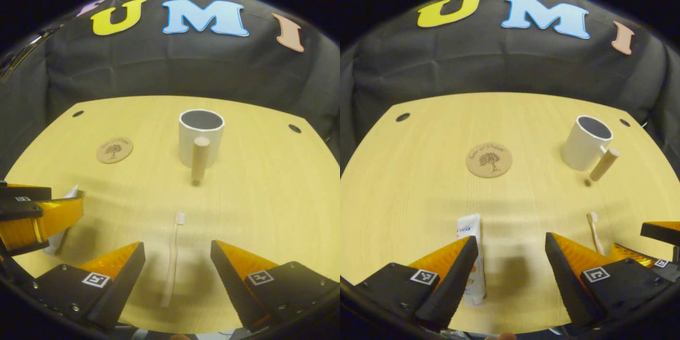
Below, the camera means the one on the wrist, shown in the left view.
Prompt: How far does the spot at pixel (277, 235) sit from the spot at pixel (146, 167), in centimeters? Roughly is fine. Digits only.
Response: 28

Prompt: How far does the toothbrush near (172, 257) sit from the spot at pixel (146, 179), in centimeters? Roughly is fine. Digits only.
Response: 16

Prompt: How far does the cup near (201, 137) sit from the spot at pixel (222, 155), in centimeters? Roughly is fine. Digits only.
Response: 13

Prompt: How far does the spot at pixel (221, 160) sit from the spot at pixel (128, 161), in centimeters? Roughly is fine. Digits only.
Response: 19

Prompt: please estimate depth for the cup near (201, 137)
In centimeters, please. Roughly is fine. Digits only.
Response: 20

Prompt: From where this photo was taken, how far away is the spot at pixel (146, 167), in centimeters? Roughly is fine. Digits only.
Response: 30

